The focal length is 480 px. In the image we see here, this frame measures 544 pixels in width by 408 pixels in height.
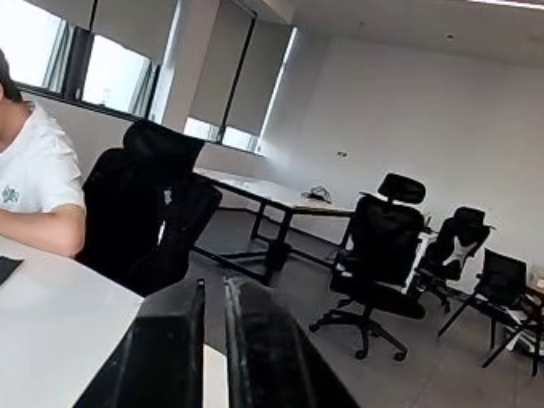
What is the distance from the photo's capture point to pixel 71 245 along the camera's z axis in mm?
985

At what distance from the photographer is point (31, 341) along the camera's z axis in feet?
2.055

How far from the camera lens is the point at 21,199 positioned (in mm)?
1084

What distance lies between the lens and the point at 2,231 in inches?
37.89

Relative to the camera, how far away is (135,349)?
0.214 feet

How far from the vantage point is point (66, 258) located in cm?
98.1

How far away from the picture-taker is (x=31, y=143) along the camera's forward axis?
1.086 metres

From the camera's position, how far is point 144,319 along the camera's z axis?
0.072m

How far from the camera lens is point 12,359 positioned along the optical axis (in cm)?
56.9
